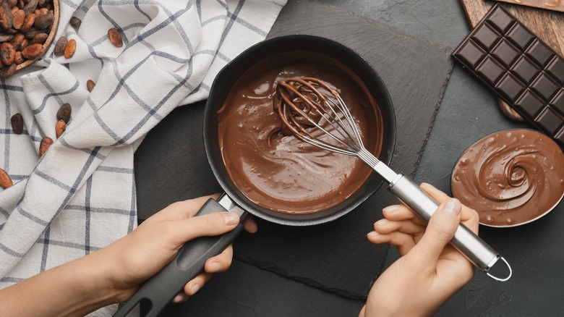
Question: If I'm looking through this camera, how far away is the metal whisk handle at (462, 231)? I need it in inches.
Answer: 24 in or so.

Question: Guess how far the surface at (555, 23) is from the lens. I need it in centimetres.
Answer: 75 cm.

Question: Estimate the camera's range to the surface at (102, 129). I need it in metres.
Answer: Looks like 0.71 m.

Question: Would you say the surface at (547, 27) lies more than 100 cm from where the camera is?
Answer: Nope.

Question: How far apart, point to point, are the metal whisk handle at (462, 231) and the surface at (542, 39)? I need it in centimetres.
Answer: Roughly 27 cm in a straight line.

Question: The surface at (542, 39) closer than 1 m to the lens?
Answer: Yep.

